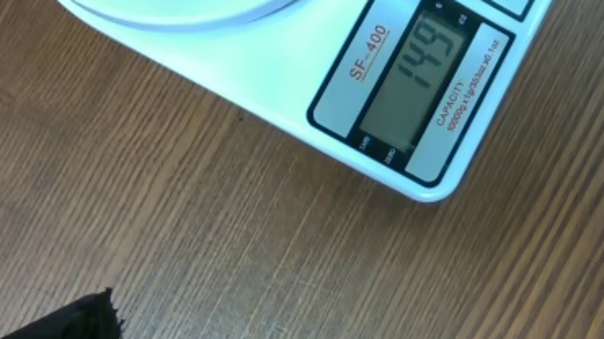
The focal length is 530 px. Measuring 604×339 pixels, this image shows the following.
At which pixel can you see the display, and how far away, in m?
(426,66), 0.194 m

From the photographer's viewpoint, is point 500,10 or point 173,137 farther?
point 173,137

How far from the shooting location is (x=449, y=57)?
0.194 meters

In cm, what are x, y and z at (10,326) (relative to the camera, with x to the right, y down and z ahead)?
(-11.5, 6.3, 23.4)

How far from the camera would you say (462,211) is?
21.0 cm

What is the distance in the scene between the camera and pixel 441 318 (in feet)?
0.688

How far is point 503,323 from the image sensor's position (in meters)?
0.206

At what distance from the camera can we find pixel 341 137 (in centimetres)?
19.6

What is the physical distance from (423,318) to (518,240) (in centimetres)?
5.0

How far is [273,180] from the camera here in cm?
22.1

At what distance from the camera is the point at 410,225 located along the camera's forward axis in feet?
0.697

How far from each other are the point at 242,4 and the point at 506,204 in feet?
0.420

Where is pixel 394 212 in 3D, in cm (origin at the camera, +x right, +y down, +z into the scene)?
(3.8, 1.7, 21.3)

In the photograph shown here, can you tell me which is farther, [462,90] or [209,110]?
[209,110]

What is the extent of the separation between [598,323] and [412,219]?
0.282 feet

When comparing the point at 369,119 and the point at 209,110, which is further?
the point at 209,110

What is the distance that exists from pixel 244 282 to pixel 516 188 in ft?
0.383

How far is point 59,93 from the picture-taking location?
0.235 m
